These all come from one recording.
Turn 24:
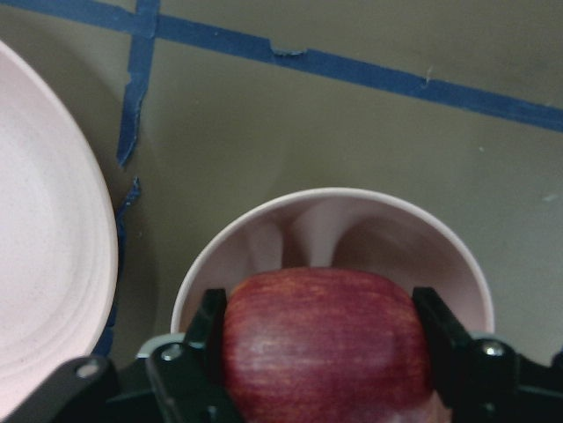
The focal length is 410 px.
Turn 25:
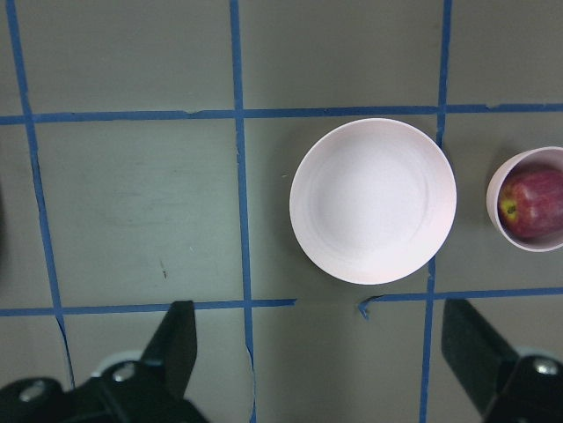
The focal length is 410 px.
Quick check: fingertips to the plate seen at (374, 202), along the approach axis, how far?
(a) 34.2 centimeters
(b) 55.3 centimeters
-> (a)
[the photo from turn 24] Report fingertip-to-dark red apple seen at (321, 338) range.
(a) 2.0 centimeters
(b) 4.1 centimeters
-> (b)
